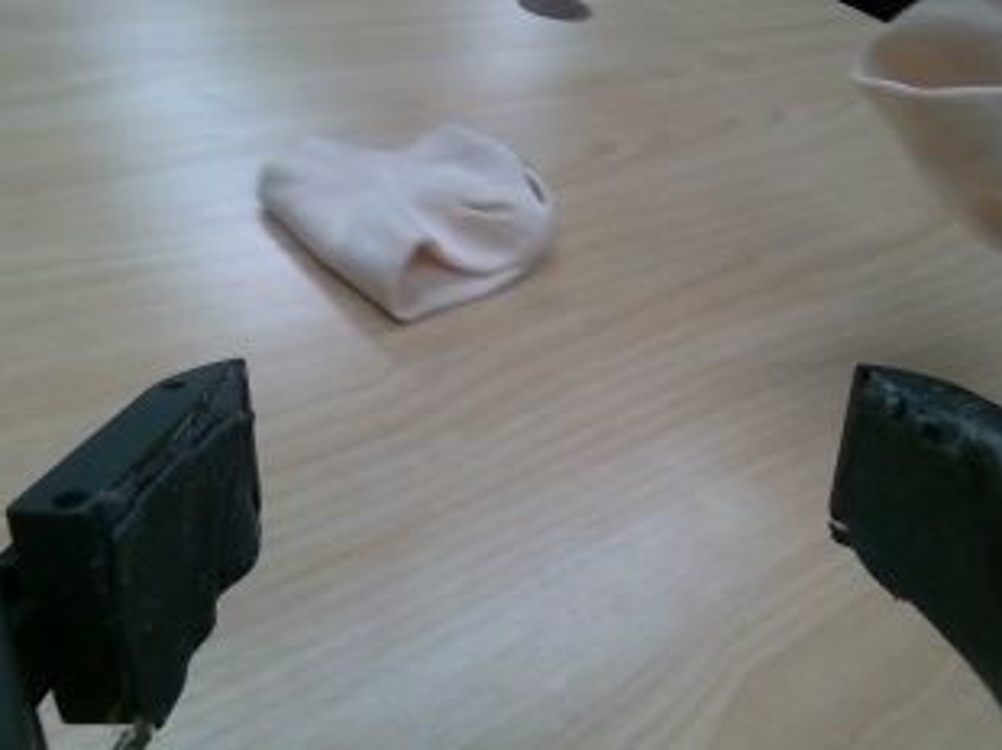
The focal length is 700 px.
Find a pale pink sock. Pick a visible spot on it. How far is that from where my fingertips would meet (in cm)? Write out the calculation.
Where the fingertips would meet: at (535, 434), depth: about 11.4 cm
Pale pink sock: at (418, 218), depth: about 23.7 cm
Forward = object depth - fingertip depth = 23.7 - 11.4 = 12.3 cm
Right of the fingertips: about -2.9 cm
Down from the fingertips: about -6.5 cm
Distance = sqrt(forward^2 + right^2 + down^2) = sqrt(12.3^2 + (-2.9)^2 + (-6.5)^2) = 14.2 cm
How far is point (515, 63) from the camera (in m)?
0.379
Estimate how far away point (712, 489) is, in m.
0.195
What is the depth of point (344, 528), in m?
0.173
